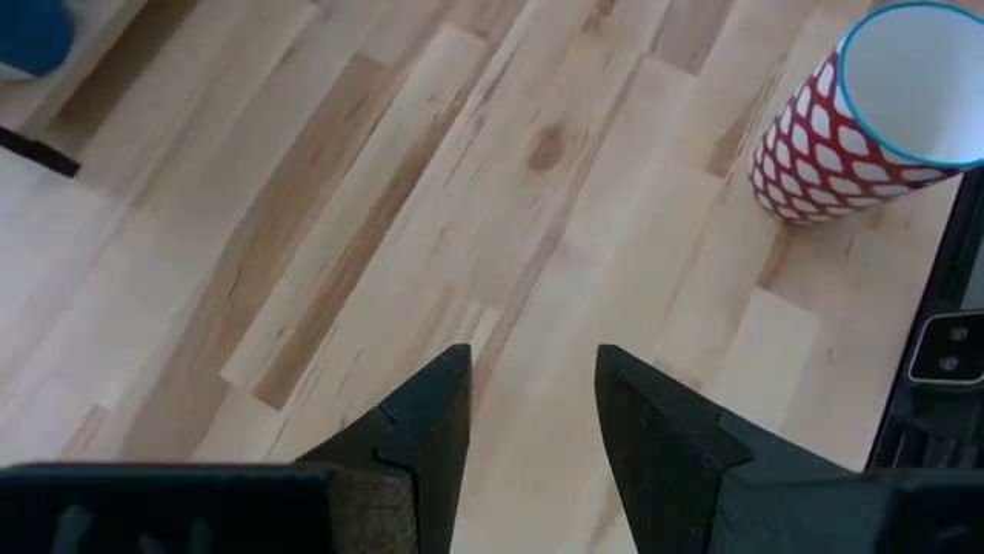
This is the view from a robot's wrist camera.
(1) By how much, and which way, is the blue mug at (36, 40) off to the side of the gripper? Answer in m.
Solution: 0.266 m left.
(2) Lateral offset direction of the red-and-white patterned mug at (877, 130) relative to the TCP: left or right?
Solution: Right.
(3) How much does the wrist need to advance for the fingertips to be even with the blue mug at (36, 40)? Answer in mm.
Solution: Around 205 mm.
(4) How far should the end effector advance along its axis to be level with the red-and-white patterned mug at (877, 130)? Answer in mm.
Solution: Around 139 mm.
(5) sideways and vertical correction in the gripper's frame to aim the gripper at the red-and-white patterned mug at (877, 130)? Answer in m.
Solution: 0.163 m right and 0.044 m up.
